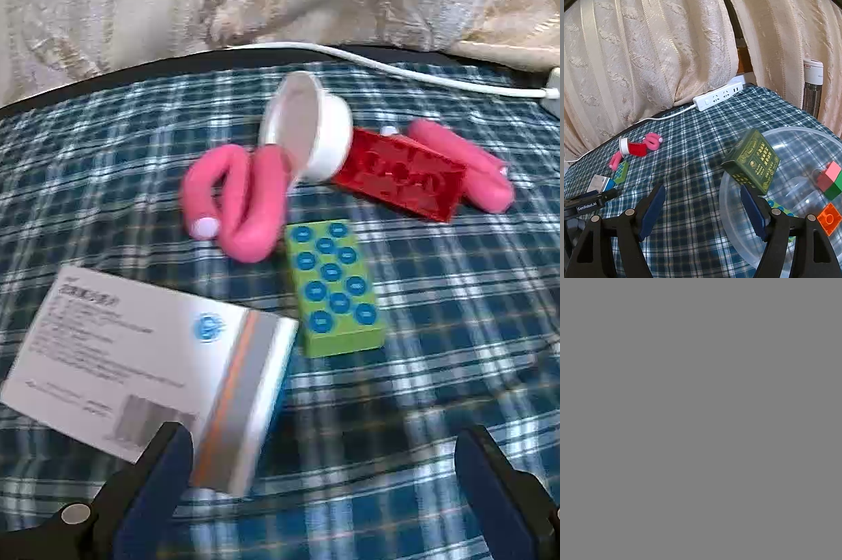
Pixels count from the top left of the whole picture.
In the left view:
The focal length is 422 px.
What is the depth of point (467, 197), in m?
0.21
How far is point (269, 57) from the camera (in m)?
0.33
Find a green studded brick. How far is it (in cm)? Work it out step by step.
Location: (334, 287)
Edges: (294, 294), (370, 280)
Size in the image = √((370 − 294)² + (294 − 280)²) = 77 px
Actual size ≈ 3.1 cm
Depth = focal length × actual size ÷ size in the image = 422 × 3.1 ÷ 77 = 17.0 cm
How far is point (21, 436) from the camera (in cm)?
13.3
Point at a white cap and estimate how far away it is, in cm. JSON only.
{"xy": [307, 134], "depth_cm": 18.7}
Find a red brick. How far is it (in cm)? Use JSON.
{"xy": [402, 174], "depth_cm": 19.9}
